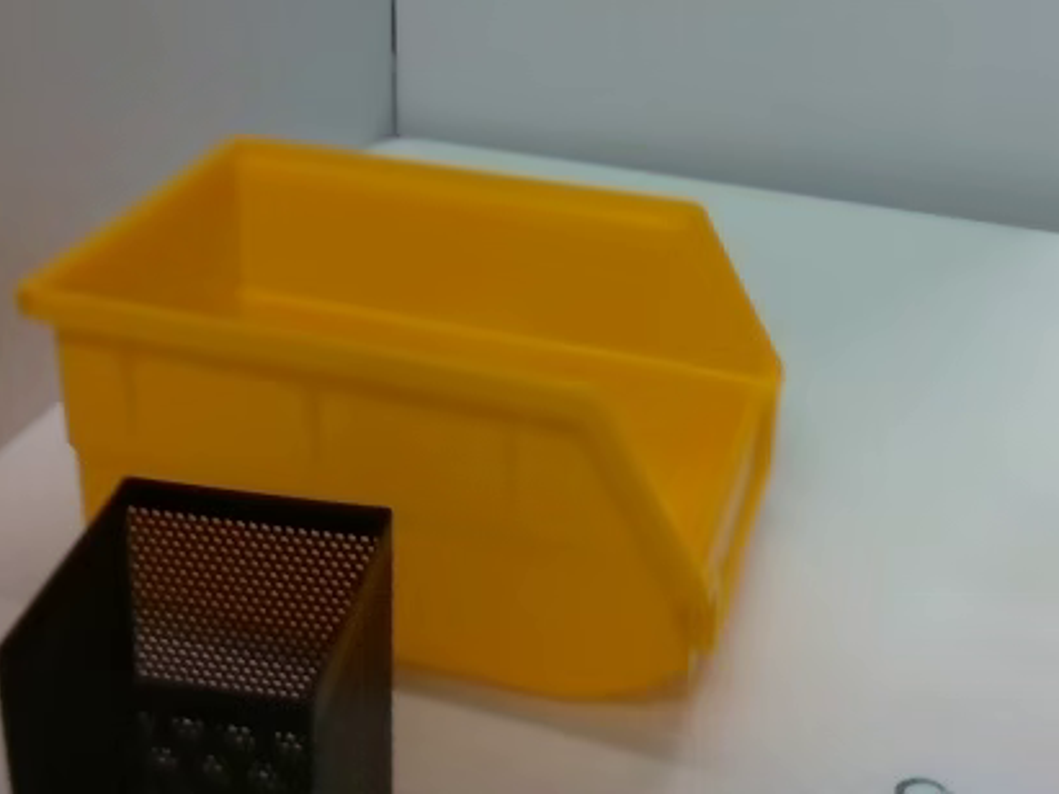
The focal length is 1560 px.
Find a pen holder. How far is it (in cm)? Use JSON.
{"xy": [204, 640], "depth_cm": 41.6}
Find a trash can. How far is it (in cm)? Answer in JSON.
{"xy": [413, 431], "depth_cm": 46.1}
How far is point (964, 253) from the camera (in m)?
0.819
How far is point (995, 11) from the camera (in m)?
0.863
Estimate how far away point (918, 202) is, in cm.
91.6
